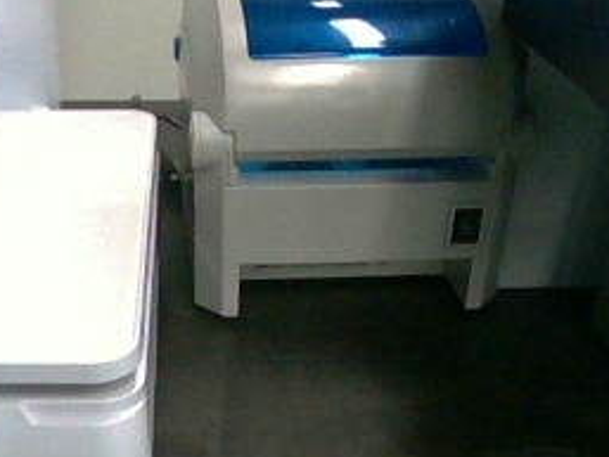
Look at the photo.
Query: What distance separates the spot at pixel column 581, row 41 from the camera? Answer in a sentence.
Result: Its depth is about 45.4 cm.
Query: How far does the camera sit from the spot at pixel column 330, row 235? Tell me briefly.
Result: Estimated at 53.2 cm.
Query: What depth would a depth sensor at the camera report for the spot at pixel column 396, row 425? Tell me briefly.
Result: About 47.3 cm.
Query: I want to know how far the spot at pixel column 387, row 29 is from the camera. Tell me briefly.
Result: Around 51.0 cm.
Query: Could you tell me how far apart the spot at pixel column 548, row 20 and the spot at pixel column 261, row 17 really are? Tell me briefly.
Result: Somewhere around 14.1 cm.
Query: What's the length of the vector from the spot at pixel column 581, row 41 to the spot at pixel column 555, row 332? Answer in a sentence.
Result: I'd say 17.6 cm.
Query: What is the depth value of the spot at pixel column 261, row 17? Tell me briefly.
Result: Estimated at 51.1 cm.
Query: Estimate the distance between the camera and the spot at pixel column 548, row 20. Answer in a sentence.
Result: It's 48.9 cm away.
